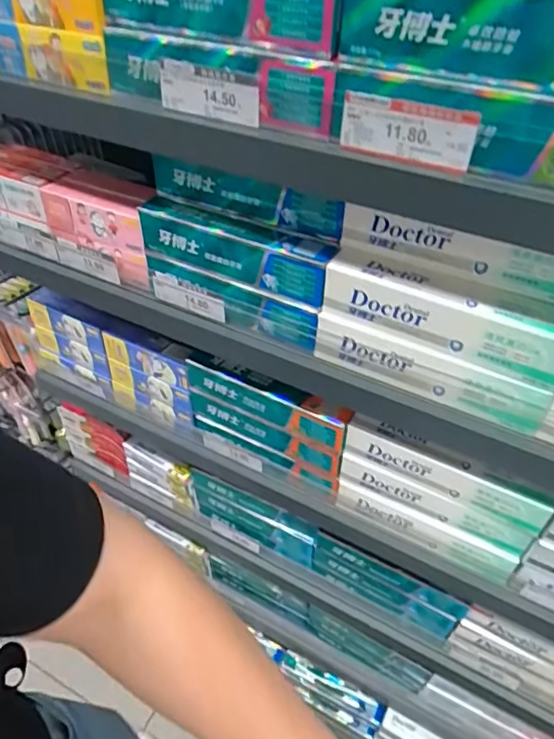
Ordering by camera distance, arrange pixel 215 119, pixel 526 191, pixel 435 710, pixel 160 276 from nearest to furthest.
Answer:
pixel 526 191 → pixel 215 119 → pixel 160 276 → pixel 435 710

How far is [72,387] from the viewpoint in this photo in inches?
34.04

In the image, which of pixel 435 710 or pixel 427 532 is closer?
pixel 427 532

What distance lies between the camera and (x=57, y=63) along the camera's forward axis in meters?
0.526

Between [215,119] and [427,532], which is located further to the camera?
[427,532]

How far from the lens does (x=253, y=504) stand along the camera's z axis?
2.737 feet

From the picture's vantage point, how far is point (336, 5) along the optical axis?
380 millimetres

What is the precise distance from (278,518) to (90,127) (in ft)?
1.956

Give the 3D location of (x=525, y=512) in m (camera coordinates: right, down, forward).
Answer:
(0.265, 0.152, 0.558)

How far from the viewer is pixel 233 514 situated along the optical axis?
0.885 metres

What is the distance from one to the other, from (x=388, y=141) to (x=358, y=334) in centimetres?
18.6

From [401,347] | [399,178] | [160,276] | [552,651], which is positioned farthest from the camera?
[552,651]

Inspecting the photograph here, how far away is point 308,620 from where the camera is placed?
998 mm

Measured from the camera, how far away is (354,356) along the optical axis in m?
0.541

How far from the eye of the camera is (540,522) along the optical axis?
555 millimetres

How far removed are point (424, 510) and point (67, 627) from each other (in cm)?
44.2

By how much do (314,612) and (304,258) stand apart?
0.718 meters

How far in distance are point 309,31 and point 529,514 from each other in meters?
0.504

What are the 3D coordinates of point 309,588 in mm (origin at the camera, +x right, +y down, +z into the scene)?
(57, 378, 904)

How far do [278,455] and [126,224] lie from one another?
1.153ft

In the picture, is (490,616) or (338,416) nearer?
(338,416)

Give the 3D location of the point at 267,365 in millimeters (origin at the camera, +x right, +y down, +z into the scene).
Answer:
(-11, -5, 615)

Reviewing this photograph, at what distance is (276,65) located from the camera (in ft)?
1.370
